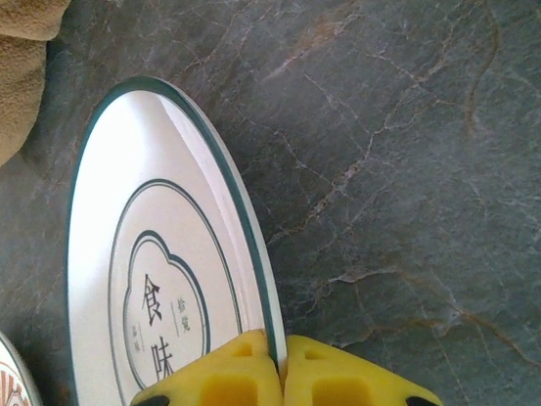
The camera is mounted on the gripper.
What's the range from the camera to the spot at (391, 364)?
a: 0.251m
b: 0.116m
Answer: b: 0.116m
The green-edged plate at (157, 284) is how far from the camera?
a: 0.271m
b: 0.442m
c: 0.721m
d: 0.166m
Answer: d: 0.166m
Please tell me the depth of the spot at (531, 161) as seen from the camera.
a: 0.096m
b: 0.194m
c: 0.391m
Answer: a: 0.096m
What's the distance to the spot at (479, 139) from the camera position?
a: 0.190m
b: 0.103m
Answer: b: 0.103m
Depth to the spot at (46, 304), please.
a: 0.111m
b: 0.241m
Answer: b: 0.241m
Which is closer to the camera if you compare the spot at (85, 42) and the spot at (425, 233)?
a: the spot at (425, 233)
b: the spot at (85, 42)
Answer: a: the spot at (425, 233)
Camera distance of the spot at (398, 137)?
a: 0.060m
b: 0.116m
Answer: b: 0.116m
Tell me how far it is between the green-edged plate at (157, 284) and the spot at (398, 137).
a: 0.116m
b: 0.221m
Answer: a: 0.116m
